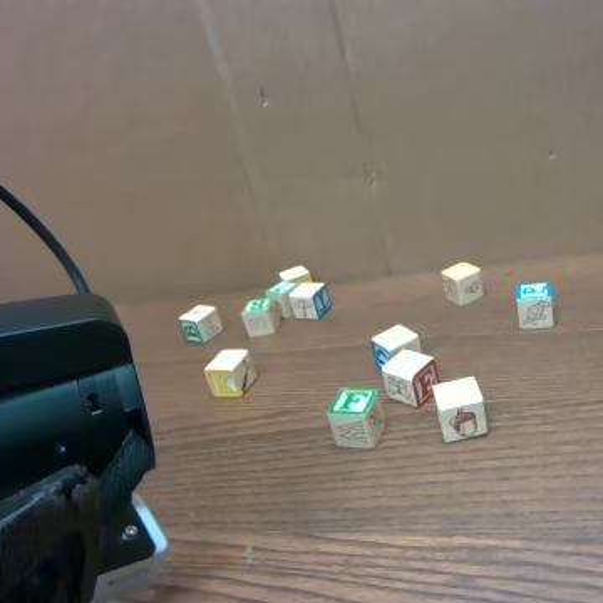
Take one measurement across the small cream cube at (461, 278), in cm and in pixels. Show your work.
Physical size ≈ 4.2 cm
Opposite edges: (459, 263), (466, 304)
Apparent size = √((466 - 459)² + (304 - 263)²) = 42 px
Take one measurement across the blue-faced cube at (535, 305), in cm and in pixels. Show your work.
Physical size ≈ 4.0 cm
Opposite edges: (535, 282), (535, 327)
Apparent size = 327 - 282 = 45 px
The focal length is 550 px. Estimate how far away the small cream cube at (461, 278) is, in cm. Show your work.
Depth = focal length × physical size / apparent size = 550 × 4.2 / 42 = 55.0 cm
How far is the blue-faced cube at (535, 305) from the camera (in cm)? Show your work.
Depth = focal length × physical size / apparent size = 550 × 4.0 / 45 = 48.9 cm
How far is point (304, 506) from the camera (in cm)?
35.0
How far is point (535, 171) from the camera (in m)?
0.573
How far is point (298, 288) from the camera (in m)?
0.595
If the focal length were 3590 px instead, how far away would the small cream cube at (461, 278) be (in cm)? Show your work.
Depth = focal length × physical size / apparent size = 3590 × 4.2 / 42 = 359.0 cm
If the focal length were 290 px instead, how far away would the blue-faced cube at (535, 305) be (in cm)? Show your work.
Depth = focal length × physical size / apparent size = 290 × 4.0 / 45 = 25.8 cm
